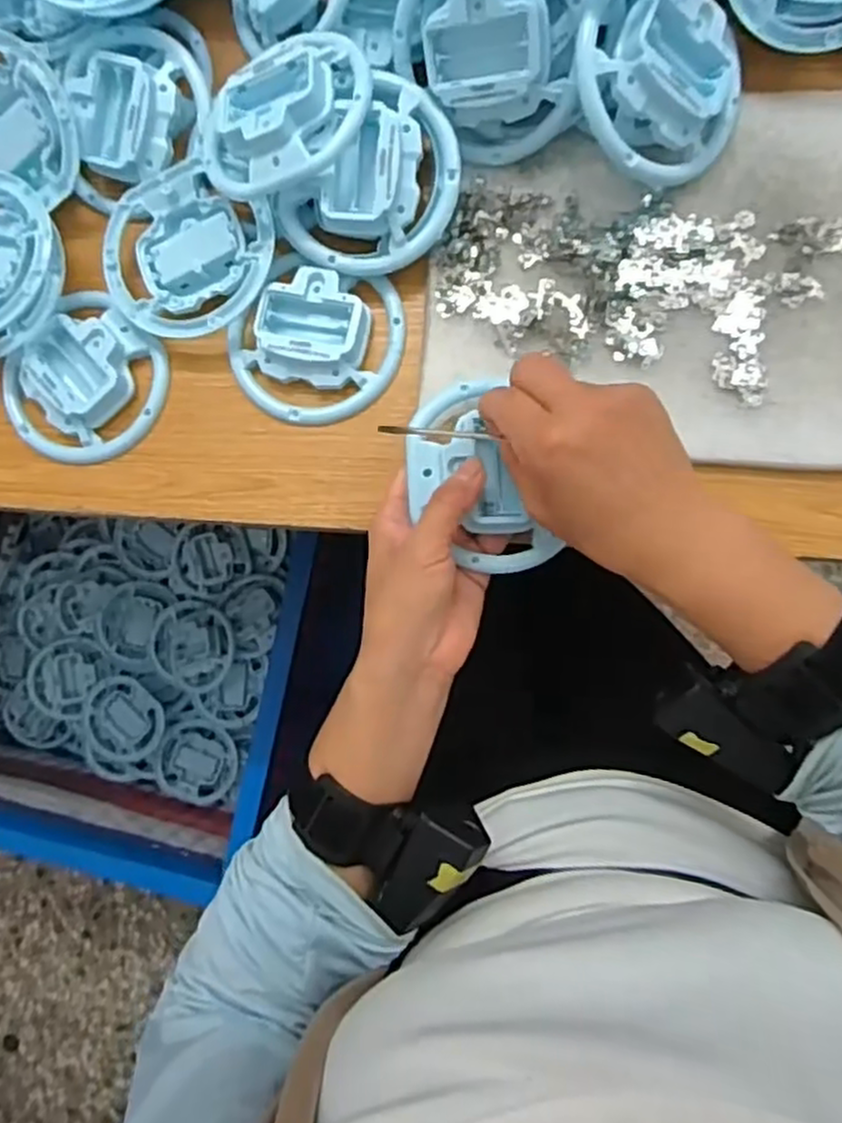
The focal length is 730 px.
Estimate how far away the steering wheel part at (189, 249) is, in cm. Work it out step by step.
Opposite edges: (190, 158), (190, 340)
Actual span ~ 10.7 cm
Span in pixels = 340 - 158 = 182 px
Distance = focal length * actual span / span in pixels = 730 * 10.7 / 182 = 42.9 cm
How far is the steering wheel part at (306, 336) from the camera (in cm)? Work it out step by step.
Opposite edges: (227, 345), (404, 345)
Actual span ~ 10.2 cm
Span in pixels = 404 - 227 = 177 px
Distance = focal length * actual span / span in pixels = 730 * 10.2 / 177 = 42.1 cm
